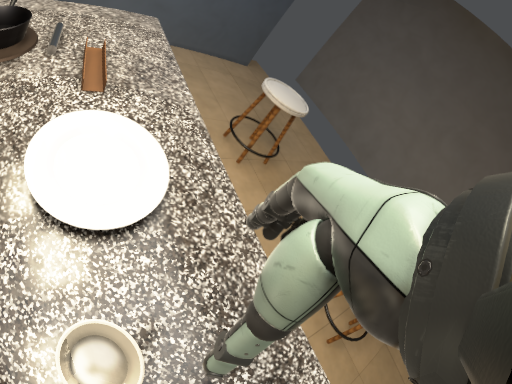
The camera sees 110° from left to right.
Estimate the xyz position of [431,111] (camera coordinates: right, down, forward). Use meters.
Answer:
(2.389, -1.096, 2.960)

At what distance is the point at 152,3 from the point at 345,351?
3.80 meters

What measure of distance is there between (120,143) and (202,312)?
333 mm

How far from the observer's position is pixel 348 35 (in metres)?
3.76

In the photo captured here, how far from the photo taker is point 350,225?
0.07 metres

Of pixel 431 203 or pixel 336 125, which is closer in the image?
pixel 431 203

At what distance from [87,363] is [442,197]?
3.82m

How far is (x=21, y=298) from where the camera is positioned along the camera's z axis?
0.22 meters

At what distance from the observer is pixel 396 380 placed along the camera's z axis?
65.64 inches

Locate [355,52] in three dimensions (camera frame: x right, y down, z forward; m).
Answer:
(1.621, -2.273, 3.716)

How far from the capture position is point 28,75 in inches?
15.63

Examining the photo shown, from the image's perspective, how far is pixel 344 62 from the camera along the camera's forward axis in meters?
3.89

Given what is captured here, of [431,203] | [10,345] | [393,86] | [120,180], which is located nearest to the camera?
[431,203]

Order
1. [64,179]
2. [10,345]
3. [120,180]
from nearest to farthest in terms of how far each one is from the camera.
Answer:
1. [10,345]
2. [64,179]
3. [120,180]

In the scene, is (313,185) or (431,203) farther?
(313,185)

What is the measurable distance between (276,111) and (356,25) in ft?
10.42

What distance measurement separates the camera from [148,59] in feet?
2.23

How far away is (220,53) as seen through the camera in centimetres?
335.9

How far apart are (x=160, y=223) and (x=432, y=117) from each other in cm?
375.8

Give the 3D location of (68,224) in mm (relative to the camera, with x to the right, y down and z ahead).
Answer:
(-271, 47, 317)

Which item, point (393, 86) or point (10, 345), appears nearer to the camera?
point (10, 345)

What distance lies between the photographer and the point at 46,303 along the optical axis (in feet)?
0.79

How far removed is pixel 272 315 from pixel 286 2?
3927mm
